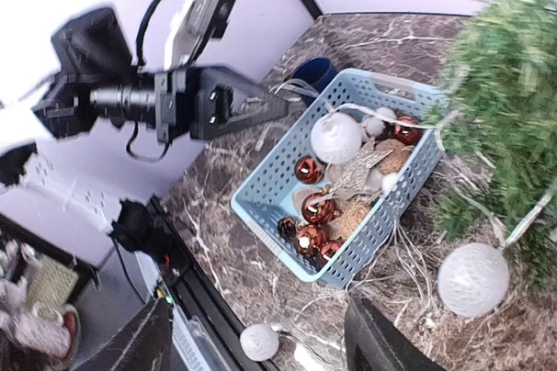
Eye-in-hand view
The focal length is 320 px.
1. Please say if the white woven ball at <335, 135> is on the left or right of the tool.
Going by the photo, right.
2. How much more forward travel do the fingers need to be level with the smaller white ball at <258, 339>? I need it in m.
Approximately 0.158m.
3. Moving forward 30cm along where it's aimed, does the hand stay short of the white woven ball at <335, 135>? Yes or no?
No.
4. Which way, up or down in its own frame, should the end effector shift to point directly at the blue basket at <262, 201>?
It's down.
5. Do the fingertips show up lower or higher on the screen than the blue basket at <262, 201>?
In the camera image, the fingertips appear lower than the blue basket at <262, 201>.
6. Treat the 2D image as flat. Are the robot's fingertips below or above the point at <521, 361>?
In the 2D image, the robot's fingertips are above the point at <521, 361>.
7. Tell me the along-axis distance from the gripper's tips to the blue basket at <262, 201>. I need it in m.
Around 0.362m to go.
